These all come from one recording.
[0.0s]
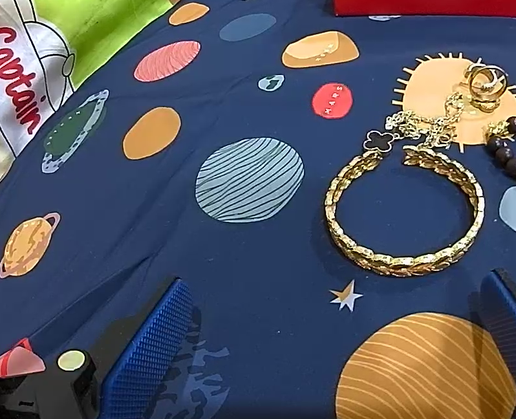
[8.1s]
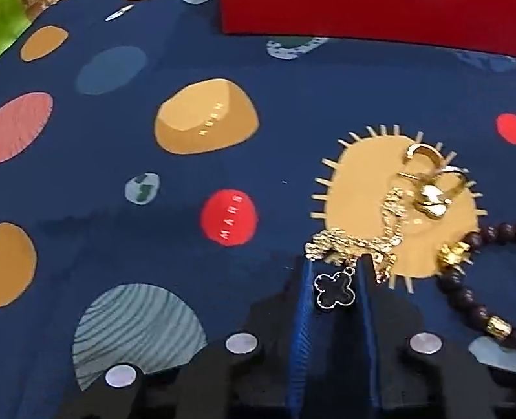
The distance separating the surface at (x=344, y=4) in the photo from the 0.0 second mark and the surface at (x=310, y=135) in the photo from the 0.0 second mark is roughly 12 centimetres.
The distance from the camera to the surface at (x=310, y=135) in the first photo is 18 centimetres.
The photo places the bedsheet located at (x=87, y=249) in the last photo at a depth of 14 centimetres.
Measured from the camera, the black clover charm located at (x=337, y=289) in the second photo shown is 13 centimetres away.
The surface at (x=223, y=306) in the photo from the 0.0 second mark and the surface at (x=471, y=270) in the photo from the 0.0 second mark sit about 9 centimetres from each other.
